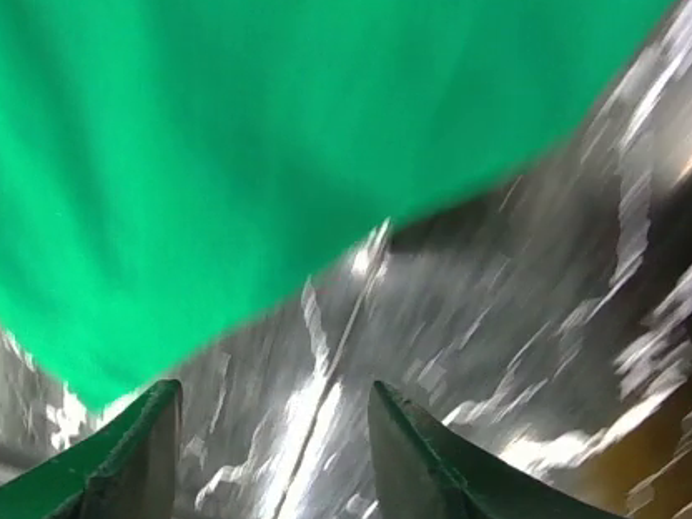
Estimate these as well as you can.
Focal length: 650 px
The distance from the camera to the spot at pixel (363, 260) is 17.8 cm.
The distance from the camera to the spot at pixel (54, 187) is 16.7 cm.
The depth gap between the spot at pixel (421, 413) and the farther spot at pixel (42, 301) is 6.4 cm.
The distance between the camera and the spot at pixel (543, 118) comes out to 15.5 cm.
Of the two, the spot at pixel (253, 153) and the spot at pixel (373, 321), the one nearest the camera is the spot at pixel (253, 153).
